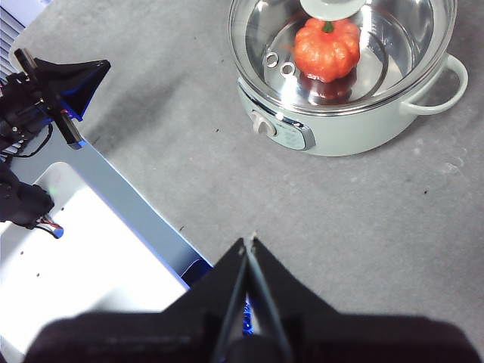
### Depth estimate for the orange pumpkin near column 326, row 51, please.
397 millimeters

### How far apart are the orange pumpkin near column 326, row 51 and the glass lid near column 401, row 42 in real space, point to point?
115 millimeters

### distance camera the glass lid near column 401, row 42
437 millimeters

